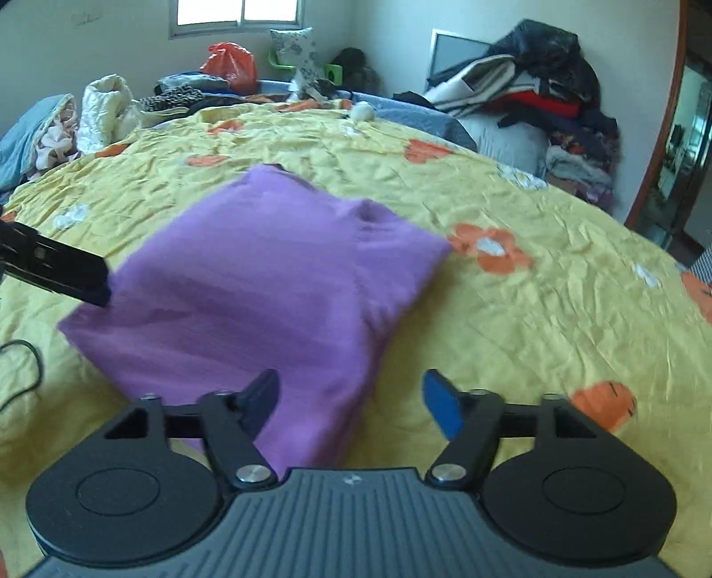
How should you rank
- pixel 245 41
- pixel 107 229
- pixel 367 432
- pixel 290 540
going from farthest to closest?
pixel 245 41
pixel 107 229
pixel 367 432
pixel 290 540

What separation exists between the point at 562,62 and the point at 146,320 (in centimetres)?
208.9

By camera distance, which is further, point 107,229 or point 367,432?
point 107,229

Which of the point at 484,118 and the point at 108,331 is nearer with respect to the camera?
the point at 108,331

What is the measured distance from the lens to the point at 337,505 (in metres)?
0.049

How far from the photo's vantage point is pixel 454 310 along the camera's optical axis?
0.853ft

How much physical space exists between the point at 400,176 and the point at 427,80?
2.201 metres

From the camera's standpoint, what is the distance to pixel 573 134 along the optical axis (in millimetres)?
1356

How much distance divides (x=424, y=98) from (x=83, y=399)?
2.230 m

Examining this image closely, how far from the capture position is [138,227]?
1.082 feet

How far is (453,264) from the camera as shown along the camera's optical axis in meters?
0.304

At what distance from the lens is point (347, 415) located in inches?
7.01

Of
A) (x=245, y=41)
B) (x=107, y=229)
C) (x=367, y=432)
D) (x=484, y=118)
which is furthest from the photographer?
(x=245, y=41)

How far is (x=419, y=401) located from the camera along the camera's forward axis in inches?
7.79

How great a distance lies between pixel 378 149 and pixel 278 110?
39.2 cm

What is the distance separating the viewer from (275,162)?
1.531ft

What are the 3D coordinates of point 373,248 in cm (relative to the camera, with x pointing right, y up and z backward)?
(1.8, 4.2, -27.3)

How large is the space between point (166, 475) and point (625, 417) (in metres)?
0.282

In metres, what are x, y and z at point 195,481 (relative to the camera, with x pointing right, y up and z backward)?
(-0.030, -0.034, -0.051)

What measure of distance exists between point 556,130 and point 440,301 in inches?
71.83

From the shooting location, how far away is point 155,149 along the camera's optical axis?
1.659 feet

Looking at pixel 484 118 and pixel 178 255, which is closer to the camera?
pixel 178 255

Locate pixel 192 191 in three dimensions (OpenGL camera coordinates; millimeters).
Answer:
(-212, 142, -391)
